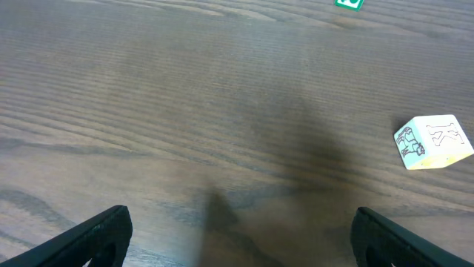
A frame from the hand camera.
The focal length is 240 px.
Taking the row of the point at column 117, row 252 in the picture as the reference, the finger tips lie above it.
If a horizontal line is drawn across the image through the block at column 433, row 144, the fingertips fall below it.
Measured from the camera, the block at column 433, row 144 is 16.2 centimetres away.
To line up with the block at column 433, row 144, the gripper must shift right.
